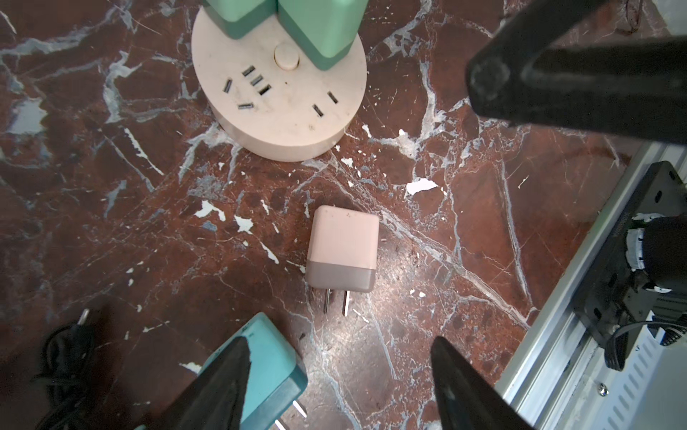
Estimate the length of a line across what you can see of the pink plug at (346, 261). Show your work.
Physical size: about 4.3 cm
Edges: (307, 256), (376, 266)
Apparent size = sqrt((376 - 307)^2 + (266 - 256)^2) = 70 px
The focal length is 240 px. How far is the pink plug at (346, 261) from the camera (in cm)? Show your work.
Depth = focal length * physical size / apparent size = 240 * 4.3 / 70 = 14.7 cm
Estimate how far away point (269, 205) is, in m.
0.161
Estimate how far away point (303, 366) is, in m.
0.149
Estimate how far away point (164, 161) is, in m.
0.147
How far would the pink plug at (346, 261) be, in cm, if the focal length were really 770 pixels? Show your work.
Depth = focal length * physical size / apparent size = 770 * 4.3 / 70 = 47.3 cm
